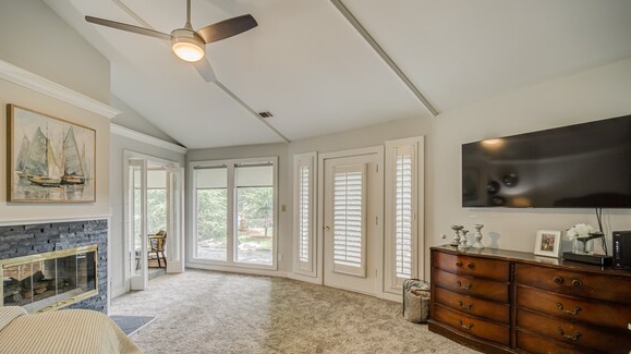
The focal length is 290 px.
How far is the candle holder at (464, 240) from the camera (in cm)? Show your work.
Endpoints: (465, 229), (463, 250)
Physical size ≈ 22.8 cm
Apparent size = √((465 − 463)² + (250 − 229)²) = 21 px
Depth = focal length × physical size ÷ apparent size = 290 × 22.8 ÷ 21 = 314.9 cm
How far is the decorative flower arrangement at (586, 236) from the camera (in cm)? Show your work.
Endpoints: (565, 235), (602, 235)
Physical size ≈ 28.7 cm
Apparent size = 602 − 565 = 37 px
Depth = focal length × physical size ÷ apparent size = 290 × 28.7 ÷ 37 = 224.9 cm
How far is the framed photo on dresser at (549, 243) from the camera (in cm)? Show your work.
Endpoints: (548, 229), (548, 257)
Physical size ≈ 24.2 cm
Apparent size = 257 − 229 = 28 px
Depth = focal length × physical size ÷ apparent size = 290 × 24.2 ÷ 28 = 250.6 cm
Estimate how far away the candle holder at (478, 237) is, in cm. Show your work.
Endpoints: (478, 223), (478, 248)
Physical size ≈ 25.4 cm
Apparent size = 248 − 223 = 25 px
Depth = focal length × physical size ÷ apparent size = 290 × 25.4 ÷ 25 = 294.6 cm
